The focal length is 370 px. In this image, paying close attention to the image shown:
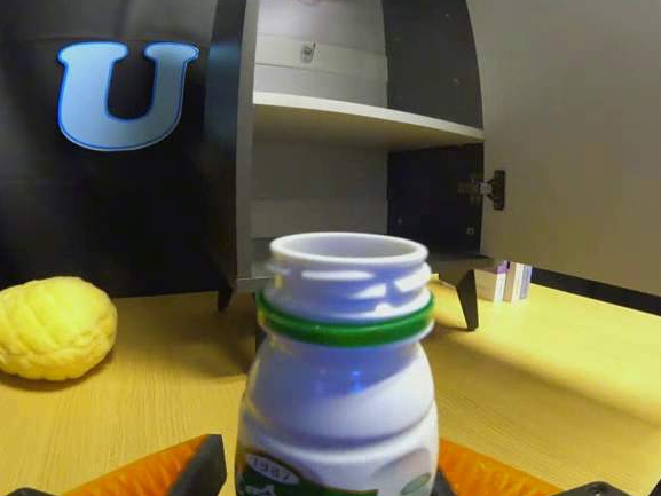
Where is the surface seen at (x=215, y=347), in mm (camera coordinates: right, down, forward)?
(-158, 156, 470)

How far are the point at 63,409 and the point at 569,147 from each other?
658 mm

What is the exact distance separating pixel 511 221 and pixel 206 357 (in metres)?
0.459

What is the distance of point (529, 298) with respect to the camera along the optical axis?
0.725 meters

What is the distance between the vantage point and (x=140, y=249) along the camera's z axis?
683 millimetres

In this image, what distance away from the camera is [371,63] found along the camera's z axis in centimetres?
71.5

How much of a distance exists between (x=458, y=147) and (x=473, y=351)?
35.3 centimetres

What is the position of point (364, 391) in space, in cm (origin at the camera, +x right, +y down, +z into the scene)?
(0.8, 3.8, 7.9)

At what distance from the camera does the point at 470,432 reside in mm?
285

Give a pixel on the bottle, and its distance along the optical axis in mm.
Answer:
(338,434), 75 mm

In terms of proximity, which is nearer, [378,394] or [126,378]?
[378,394]

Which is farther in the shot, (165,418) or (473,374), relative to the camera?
(473,374)

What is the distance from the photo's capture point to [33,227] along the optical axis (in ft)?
1.822

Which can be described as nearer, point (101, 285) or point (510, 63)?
point (510, 63)

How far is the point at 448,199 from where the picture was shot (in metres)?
0.577

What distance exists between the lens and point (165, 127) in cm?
67.0

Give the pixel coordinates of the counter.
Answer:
[561, 398]

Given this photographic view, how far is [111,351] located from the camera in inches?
16.49

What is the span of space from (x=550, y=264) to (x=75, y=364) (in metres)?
0.583
